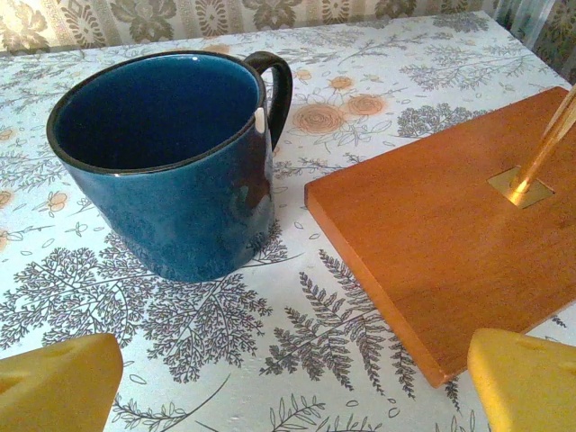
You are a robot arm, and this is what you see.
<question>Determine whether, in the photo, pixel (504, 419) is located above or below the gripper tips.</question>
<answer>below</answer>
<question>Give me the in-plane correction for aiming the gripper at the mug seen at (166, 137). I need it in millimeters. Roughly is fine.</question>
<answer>left by 68 millimeters, then up by 29 millimeters</answer>
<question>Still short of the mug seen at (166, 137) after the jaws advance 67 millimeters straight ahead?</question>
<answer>yes</answer>
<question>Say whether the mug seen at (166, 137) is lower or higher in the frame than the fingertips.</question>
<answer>higher</answer>
